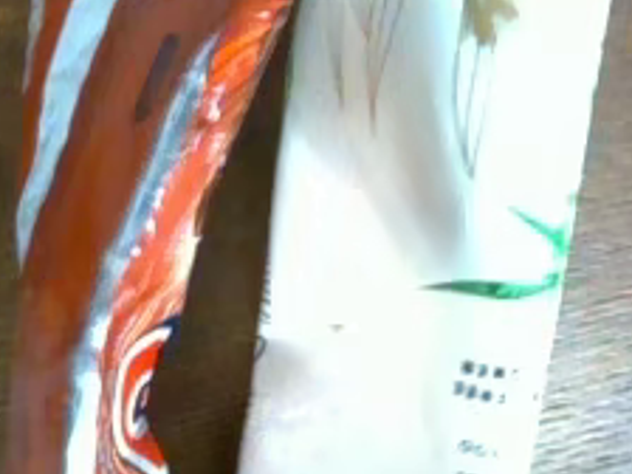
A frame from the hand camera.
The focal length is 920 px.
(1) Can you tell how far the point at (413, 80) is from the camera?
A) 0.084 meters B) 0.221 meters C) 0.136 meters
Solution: C) 0.136 meters
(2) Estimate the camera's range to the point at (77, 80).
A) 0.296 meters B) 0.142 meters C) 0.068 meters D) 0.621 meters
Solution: B) 0.142 meters
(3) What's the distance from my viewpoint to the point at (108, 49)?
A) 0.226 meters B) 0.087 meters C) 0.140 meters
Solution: C) 0.140 meters
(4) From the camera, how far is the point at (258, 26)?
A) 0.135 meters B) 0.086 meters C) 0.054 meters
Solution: A) 0.135 meters
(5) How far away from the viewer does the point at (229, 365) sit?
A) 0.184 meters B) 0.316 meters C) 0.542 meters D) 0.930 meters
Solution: A) 0.184 meters
